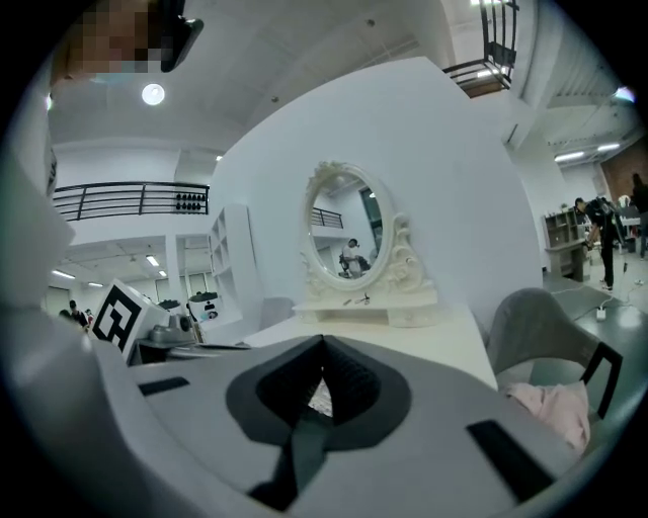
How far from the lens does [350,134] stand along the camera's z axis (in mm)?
710

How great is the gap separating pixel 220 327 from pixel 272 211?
1088 mm

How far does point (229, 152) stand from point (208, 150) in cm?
276.0

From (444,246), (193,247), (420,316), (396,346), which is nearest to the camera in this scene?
(396,346)

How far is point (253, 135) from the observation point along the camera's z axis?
1.450 meters

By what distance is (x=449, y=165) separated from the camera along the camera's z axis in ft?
1.508

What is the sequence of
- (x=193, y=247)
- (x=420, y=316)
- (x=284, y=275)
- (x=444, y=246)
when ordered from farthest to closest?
(x=193, y=247), (x=284, y=275), (x=444, y=246), (x=420, y=316)

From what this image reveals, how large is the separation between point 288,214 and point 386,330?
0.967 meters

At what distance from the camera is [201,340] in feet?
5.307

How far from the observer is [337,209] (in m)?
0.808

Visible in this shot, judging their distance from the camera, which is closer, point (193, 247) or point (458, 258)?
point (458, 258)

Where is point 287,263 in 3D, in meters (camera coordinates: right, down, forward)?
(-0.296, 0.033, 1.130)

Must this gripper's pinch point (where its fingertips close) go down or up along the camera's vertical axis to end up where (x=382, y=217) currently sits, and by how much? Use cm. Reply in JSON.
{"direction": "up", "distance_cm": 23.3}

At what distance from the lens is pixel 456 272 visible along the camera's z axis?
488 millimetres

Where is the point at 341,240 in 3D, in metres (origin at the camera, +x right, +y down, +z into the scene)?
(0.083, -0.101, 0.810)

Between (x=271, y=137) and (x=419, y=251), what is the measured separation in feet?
5.215

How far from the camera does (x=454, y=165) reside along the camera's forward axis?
447 mm

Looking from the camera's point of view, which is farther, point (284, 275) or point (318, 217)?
point (284, 275)

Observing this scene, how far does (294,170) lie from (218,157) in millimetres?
4826

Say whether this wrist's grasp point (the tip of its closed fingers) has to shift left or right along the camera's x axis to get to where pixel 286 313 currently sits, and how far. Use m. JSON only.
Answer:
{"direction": "left", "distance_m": 0.300}

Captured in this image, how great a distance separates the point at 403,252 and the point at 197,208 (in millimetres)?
4289

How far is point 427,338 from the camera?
1.280 feet

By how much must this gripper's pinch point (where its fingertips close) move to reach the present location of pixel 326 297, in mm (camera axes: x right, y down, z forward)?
(8, 169, 750)

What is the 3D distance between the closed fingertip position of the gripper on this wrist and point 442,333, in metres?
0.497

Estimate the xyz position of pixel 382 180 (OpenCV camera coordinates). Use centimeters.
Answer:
(26.0, -36.6, 64.1)

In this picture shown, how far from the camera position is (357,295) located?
72.9 centimetres

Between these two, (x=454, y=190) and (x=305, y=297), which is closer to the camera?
(x=454, y=190)
